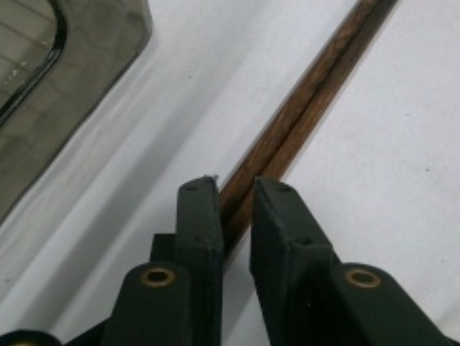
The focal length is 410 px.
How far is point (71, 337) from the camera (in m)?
0.114
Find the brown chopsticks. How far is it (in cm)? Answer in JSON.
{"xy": [327, 63], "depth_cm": 13.6}
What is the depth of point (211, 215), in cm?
8.4
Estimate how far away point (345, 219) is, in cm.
12.0
